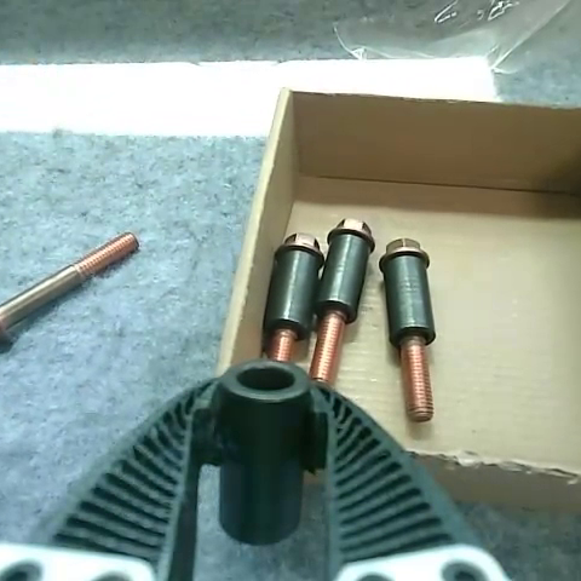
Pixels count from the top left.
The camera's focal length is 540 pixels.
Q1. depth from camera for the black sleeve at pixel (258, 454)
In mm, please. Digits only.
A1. 115

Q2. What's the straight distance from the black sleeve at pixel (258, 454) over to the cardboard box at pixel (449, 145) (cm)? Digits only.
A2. 19

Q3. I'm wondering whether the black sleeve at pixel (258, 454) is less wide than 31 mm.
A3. yes

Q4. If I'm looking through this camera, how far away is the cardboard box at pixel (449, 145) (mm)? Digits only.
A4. 249

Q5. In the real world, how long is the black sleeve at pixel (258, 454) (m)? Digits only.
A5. 0.04

